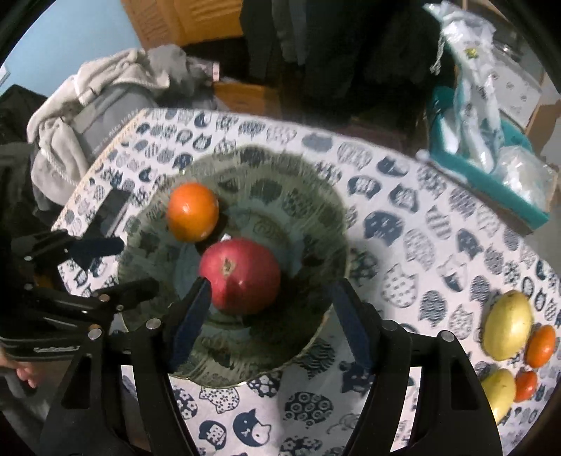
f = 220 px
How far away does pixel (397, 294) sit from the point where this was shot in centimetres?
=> 16.3 cm.
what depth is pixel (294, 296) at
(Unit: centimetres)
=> 19.2 cm.
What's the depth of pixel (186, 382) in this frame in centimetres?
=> 16.7 cm.
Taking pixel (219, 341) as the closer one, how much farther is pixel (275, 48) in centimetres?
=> 19.5 cm.
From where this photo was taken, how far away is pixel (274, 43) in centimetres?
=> 37.5 cm.
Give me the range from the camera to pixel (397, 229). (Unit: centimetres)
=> 18.4 cm.
